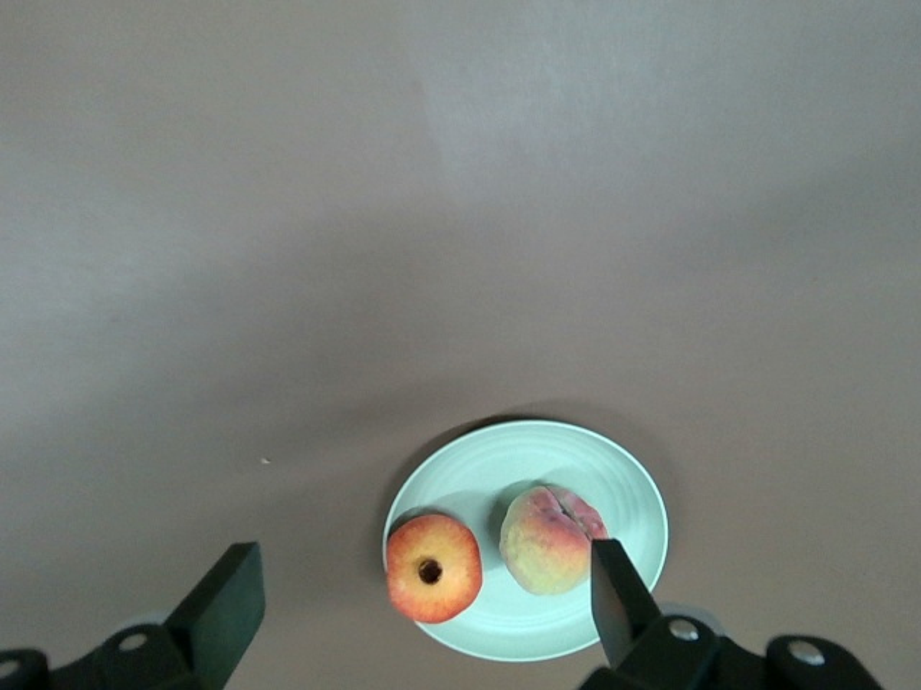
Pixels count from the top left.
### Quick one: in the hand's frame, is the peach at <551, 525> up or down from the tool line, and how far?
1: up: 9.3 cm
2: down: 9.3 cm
2

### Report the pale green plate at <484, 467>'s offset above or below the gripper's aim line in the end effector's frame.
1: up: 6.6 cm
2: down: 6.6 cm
2

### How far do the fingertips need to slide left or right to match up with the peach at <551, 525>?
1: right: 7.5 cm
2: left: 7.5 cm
1

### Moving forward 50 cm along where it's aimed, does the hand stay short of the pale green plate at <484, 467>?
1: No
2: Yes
1

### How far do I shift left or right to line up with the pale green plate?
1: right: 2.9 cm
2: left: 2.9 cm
1

